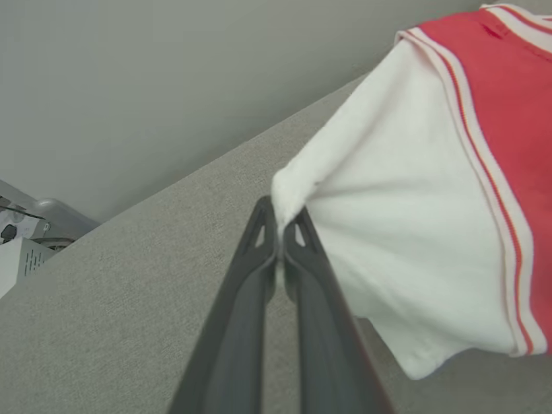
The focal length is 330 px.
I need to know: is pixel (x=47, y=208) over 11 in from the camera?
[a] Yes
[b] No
a
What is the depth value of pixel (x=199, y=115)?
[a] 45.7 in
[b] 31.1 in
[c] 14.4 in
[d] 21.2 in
d
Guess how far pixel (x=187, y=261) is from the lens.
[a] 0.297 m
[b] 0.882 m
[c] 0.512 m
a
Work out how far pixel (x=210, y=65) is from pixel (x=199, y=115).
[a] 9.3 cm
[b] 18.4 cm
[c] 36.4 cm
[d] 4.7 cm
a
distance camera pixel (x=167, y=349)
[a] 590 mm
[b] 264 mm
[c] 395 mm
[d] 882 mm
b
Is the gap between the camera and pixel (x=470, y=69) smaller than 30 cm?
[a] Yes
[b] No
a
